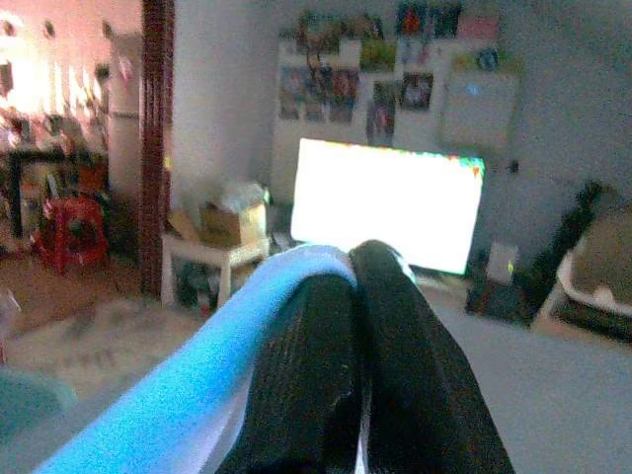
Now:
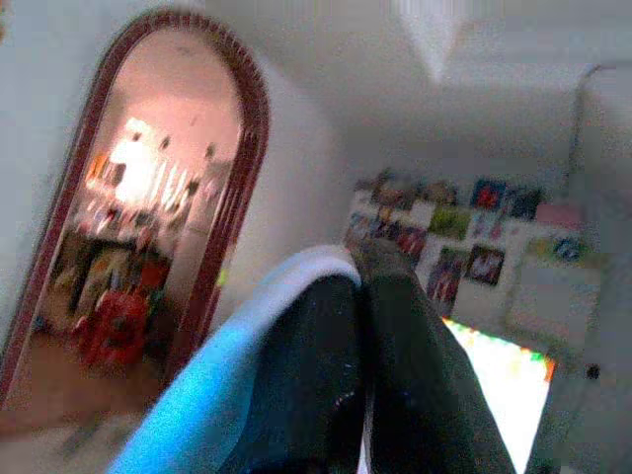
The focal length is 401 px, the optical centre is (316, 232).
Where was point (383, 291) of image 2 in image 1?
on the gripper
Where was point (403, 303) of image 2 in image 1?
on the gripper
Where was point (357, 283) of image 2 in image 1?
on the gripper
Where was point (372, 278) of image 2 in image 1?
on the gripper
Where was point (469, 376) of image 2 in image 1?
on the gripper
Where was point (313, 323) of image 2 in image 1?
on the gripper
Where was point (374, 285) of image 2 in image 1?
on the gripper
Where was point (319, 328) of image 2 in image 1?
on the gripper
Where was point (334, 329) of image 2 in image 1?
on the gripper
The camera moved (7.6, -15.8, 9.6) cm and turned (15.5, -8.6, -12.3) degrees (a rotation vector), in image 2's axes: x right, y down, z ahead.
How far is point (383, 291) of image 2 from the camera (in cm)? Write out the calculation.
Match in image 1: it moves with the camera, so can't triangulate
Depth by eye ~ 7.0 cm
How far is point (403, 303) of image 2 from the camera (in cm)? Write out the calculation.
Match in image 1: it moves with the camera, so can't triangulate
Depth by eye ~ 6.8 cm
